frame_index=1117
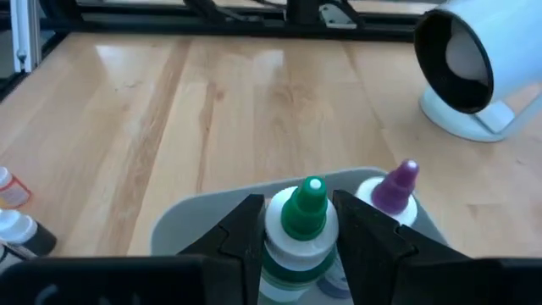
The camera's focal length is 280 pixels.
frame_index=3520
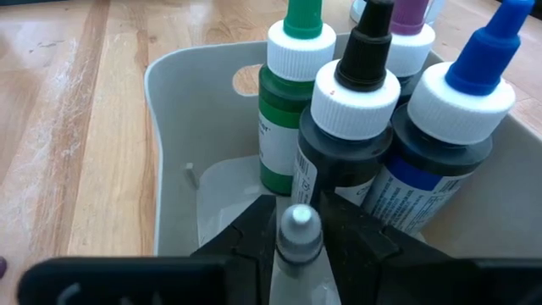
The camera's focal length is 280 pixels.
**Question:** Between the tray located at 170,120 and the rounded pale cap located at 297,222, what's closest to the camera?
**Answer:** The rounded pale cap.

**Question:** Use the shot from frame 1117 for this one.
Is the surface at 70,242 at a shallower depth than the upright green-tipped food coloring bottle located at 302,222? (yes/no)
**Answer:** No.

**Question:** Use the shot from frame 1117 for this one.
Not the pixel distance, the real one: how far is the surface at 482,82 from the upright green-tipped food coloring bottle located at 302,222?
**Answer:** 10.7 inches.

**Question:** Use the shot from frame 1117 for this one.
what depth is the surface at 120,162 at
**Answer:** 9.9 inches.

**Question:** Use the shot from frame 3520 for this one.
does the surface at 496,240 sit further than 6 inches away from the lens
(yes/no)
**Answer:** No.

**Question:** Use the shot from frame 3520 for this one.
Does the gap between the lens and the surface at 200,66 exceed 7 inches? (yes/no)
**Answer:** No.

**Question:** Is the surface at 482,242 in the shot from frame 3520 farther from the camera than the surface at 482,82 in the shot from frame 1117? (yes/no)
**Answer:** No.

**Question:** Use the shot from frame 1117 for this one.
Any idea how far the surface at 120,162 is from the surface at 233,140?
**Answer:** 4.2 inches.

